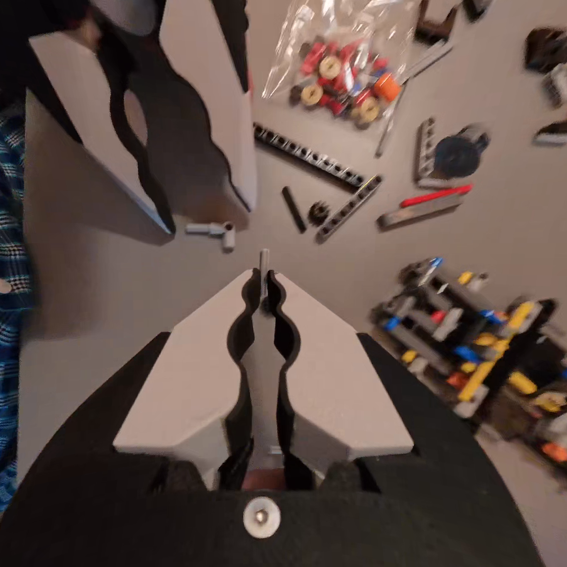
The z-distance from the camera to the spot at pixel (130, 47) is eight inches.
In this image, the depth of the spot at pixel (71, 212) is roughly eight inches.
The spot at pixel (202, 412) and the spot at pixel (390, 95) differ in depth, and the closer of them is the spot at pixel (202, 412).
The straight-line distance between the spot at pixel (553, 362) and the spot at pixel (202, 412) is nine inches.
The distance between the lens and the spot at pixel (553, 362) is eight inches.
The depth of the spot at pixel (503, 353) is eight inches.
